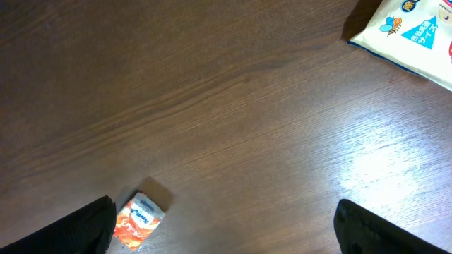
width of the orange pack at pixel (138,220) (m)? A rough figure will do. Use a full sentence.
The orange pack at pixel (138,220) is approximately 0.08 m in width.
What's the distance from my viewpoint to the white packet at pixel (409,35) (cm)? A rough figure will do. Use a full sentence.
The white packet at pixel (409,35) sits 24 cm from the camera.
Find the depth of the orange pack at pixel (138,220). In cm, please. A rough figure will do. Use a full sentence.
The z-distance from the camera to the orange pack at pixel (138,220) is 34 cm.
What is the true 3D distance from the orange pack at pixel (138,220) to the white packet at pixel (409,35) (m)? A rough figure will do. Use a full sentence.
As the crow flies, the orange pack at pixel (138,220) to the white packet at pixel (409,35) is 0.41 m.
